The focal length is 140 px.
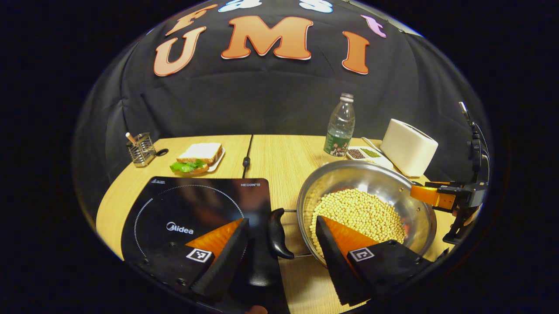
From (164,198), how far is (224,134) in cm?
46.6

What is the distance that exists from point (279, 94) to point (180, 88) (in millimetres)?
445

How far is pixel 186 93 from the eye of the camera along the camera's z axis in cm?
44.5

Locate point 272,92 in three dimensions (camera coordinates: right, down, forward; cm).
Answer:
(-2.5, -30.4, 50.4)

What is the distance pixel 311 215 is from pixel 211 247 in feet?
0.555

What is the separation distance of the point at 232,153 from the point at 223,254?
38.1cm

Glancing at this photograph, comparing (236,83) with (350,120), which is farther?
(236,83)

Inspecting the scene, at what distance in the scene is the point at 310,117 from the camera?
1.926ft

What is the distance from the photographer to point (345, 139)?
0.292 meters

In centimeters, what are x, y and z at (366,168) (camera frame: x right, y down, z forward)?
(18.5, 2.5, 25.3)

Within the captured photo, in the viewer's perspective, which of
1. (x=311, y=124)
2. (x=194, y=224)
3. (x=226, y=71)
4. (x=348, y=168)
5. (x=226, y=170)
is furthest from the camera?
(x=311, y=124)

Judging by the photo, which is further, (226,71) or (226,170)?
(226,71)

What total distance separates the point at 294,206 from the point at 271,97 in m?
0.471

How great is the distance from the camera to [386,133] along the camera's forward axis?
0.407 m

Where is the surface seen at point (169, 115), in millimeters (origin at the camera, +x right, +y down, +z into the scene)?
(-534, -240, 496)

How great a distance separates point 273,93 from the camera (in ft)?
1.666

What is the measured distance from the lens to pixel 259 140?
20.60 inches

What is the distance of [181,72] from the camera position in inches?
14.63

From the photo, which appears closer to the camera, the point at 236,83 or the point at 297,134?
the point at 236,83

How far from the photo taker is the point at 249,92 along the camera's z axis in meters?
0.496

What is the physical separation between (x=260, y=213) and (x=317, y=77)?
22.74 inches

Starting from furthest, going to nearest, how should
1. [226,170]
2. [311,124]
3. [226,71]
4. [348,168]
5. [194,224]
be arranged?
[311,124] → [226,71] → [226,170] → [348,168] → [194,224]

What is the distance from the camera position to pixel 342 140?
293mm
